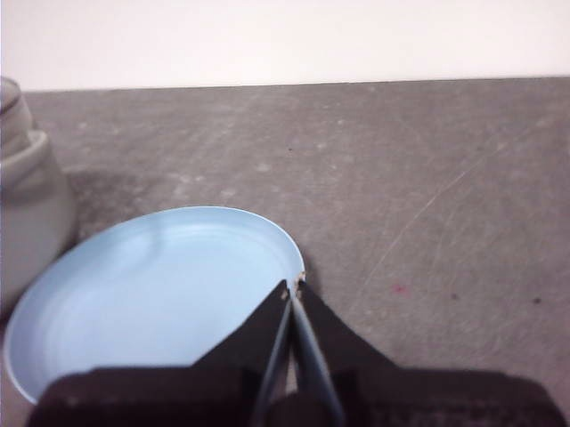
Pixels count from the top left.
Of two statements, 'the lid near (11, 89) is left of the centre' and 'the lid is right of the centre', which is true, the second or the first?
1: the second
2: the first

2

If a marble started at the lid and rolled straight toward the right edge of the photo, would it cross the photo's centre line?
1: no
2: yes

2

